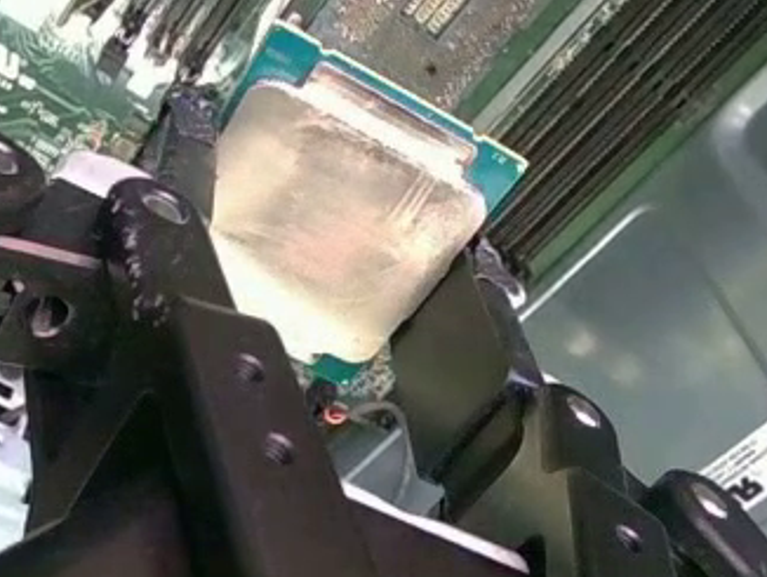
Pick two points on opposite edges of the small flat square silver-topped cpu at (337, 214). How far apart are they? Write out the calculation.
True size ≈ 4.2 cm
Edge pixels: (217, 142), (441, 277)
Apparent size = √((441 − 217)² + (277 − 142)²) = 262 px
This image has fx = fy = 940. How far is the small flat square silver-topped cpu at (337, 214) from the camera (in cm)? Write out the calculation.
Distance = focal length × true size ÷ apparent size = 940 × 4.2 ÷ 262 = 15.1 cm
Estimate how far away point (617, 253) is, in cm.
29.0
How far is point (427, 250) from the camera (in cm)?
14.7
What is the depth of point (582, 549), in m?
0.088
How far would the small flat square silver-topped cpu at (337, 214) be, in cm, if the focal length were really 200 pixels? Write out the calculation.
Distance = focal length × true size ÷ apparent size = 200 × 4.2 ÷ 262 = 3.2 cm
